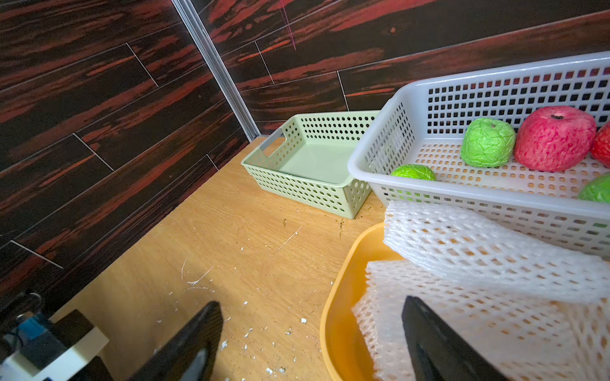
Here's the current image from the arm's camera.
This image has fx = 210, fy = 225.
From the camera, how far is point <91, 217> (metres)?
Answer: around 0.574 metres
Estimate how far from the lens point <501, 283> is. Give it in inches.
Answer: around 6.1 inches
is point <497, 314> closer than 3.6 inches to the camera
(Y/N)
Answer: N
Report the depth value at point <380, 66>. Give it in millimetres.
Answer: around 429 millimetres
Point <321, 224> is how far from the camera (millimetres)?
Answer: around 386 millimetres
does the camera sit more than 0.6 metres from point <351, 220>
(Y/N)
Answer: N
